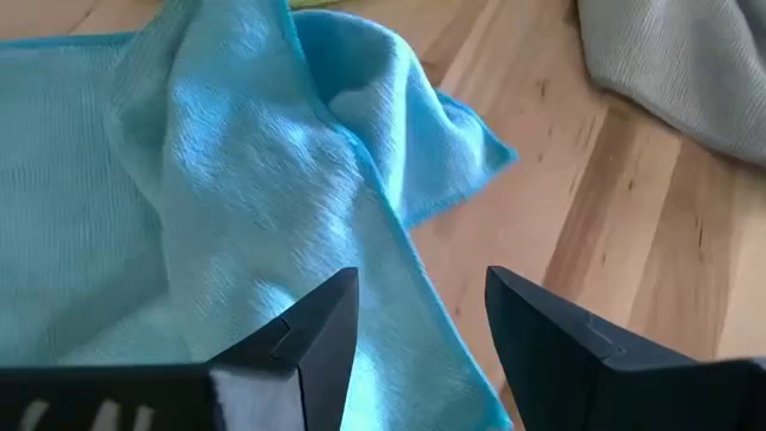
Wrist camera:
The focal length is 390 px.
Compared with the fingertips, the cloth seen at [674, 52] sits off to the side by 5.7in right.
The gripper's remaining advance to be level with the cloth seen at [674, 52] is 5.2in.
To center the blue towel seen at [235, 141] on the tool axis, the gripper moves 2.7in left and 1.2in up.
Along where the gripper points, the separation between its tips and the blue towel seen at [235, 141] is 2.0in.
